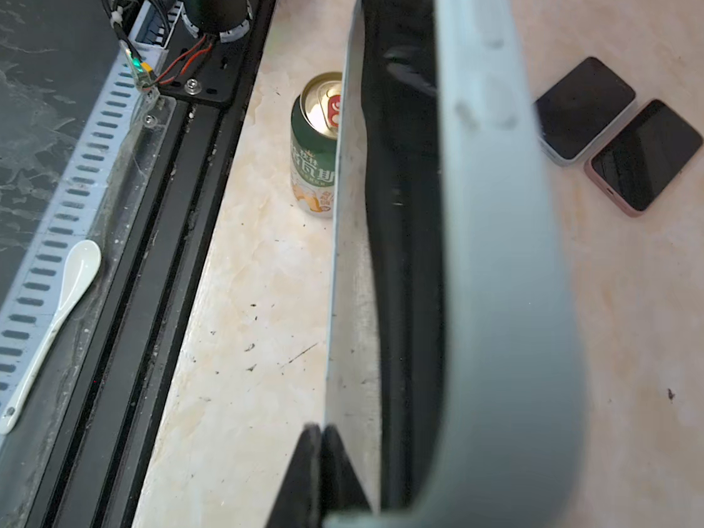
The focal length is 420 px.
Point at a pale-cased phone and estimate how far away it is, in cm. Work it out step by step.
Pixel: (582, 109)
Edges: (554, 84), (601, 133)
Size in the image = √((601 - 554)² + (133 - 84)²) = 68 px
Real size ≈ 7.1 cm
Depth = focal length × real size / size in the image = 420 × 7.1 / 68 = 43.9 cm
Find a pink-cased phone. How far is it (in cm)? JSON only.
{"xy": [644, 155], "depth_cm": 45.5}
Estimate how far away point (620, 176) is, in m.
0.439
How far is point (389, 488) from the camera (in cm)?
6.3
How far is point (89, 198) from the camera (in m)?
0.354
